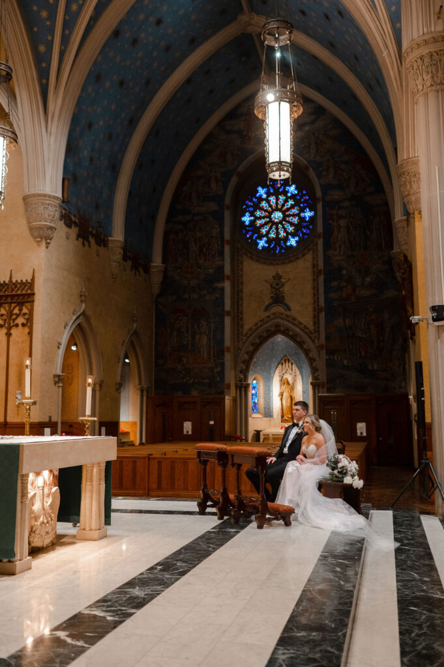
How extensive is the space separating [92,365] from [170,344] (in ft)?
14.8

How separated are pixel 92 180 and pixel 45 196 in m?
2.87

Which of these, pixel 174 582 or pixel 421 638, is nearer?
pixel 421 638

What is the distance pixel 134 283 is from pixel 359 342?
7151mm

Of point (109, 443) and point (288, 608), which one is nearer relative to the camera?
point (288, 608)

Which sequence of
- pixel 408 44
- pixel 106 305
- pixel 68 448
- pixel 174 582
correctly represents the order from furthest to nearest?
pixel 106 305 → pixel 408 44 → pixel 68 448 → pixel 174 582

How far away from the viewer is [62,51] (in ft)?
45.9

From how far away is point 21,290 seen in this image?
13.8 metres

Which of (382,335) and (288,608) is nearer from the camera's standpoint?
(288,608)

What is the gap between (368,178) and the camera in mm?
19234

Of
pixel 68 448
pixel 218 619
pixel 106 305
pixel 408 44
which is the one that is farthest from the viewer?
pixel 106 305

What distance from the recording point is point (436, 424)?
27.0 ft

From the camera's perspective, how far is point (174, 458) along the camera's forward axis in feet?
35.1

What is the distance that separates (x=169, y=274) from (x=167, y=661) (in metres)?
17.9

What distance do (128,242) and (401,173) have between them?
9.39 m

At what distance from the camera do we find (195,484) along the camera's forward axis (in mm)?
10617

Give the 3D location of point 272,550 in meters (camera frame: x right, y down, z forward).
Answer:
(0.49, 2.09, 5.86)

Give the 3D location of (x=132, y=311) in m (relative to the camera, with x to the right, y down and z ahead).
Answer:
(-2.74, -0.68, 18.58)

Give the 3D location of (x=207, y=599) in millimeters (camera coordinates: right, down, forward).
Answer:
(-101, 1878, 4305)

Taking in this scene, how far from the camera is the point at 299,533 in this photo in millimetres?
6734

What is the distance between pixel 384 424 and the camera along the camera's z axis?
18.3m

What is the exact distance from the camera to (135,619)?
3893 millimetres

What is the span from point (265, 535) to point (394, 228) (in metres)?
14.0
